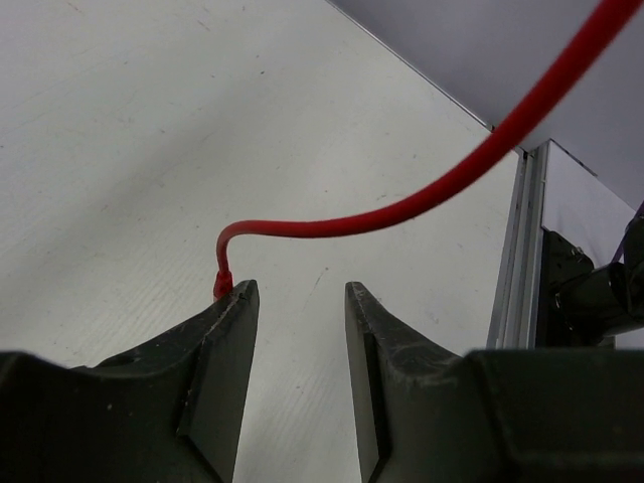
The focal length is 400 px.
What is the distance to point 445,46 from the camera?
531 millimetres

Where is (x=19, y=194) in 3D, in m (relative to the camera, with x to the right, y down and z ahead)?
(-0.173, -0.030, 0.229)

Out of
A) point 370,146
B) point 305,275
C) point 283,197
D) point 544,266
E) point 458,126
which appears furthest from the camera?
point 458,126

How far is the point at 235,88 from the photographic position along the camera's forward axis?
346 mm

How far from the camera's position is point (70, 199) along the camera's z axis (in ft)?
0.787

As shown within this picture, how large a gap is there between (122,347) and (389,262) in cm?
20.9

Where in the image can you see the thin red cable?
(403,211)

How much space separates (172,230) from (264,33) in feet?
0.830

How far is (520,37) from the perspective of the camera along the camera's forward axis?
0.494 metres

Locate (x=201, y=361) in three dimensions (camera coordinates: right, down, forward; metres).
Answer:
(-0.023, 0.024, 0.081)

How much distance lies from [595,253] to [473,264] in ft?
0.730

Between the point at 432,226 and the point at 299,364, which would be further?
the point at 432,226

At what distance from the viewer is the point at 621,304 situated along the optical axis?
33.4 centimetres

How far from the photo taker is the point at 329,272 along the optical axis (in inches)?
11.79

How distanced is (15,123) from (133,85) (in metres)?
0.086

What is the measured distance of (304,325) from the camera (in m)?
0.270

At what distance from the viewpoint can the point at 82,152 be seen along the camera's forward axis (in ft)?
0.842

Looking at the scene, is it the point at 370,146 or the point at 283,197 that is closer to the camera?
the point at 283,197
